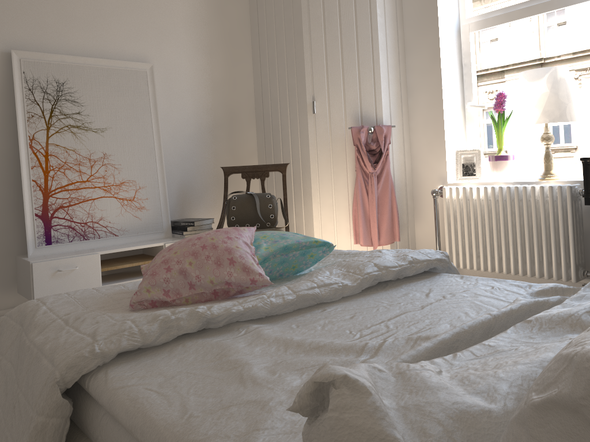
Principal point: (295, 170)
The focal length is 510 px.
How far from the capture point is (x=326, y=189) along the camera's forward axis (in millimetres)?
3511

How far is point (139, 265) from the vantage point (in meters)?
2.99

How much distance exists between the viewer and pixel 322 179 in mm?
3512

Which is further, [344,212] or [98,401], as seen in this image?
[344,212]

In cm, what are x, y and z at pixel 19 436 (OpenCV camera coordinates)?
(-51, 49, 94)

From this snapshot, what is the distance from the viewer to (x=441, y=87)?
345 cm

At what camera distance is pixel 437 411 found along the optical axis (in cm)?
54

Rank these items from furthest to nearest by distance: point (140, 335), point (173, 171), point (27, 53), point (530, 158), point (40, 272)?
point (173, 171)
point (530, 158)
point (27, 53)
point (40, 272)
point (140, 335)

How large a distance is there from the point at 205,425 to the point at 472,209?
2.70 meters

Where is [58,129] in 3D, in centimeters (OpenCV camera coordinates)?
(-138, -23, 297)

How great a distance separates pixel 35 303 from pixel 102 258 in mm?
1825

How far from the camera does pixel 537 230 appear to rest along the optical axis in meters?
2.83

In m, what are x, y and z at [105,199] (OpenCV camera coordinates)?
(-1.15, 0.18, 3.08)

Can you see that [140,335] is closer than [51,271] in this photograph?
Yes

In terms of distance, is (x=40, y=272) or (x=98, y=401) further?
(x=40, y=272)

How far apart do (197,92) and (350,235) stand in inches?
58.5

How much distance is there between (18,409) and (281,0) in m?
3.20

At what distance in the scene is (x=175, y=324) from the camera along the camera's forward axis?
3.51 feet

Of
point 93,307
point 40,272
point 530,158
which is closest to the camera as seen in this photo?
point 93,307

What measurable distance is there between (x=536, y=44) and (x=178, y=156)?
2.46 m

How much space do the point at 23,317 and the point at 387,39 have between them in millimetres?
2886

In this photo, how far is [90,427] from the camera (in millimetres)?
947

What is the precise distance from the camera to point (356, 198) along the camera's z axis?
344 centimetres
